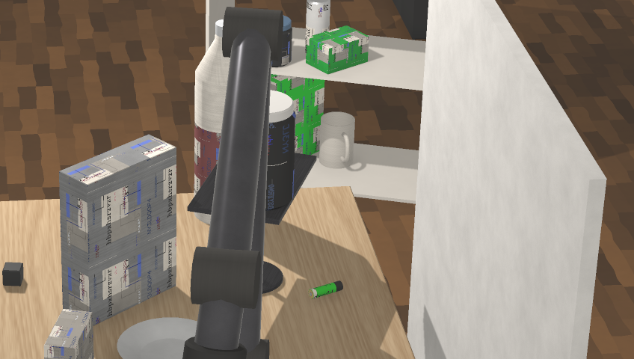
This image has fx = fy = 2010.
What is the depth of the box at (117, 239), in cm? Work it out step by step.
Actual span ≈ 23.3 cm
Edges: (117, 147), (117, 313)
Apparent span = 313 − 147 = 166 px
Depth = focal length × actual span ÷ apparent span = 2010 × 23.3 ÷ 166 = 282.1 cm
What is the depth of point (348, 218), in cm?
304.9
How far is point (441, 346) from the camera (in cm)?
304.7
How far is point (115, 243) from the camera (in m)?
2.72
